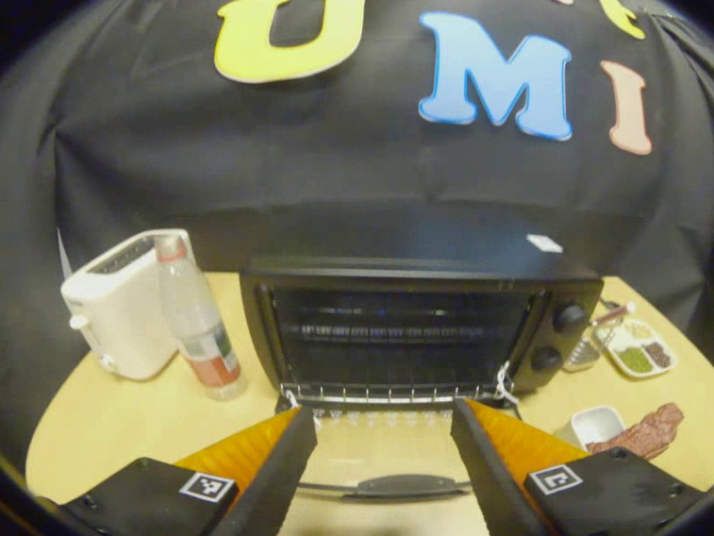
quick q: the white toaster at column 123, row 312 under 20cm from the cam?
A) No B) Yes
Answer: A)
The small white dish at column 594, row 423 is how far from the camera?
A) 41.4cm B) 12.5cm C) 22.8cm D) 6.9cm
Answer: C)
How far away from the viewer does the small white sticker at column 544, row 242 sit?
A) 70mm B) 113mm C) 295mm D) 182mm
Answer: C)
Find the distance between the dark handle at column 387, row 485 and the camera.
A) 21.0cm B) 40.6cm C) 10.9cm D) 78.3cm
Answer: A)
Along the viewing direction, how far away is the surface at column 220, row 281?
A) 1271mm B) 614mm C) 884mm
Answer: B)
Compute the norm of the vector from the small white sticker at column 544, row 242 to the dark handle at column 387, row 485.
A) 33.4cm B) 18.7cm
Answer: A)
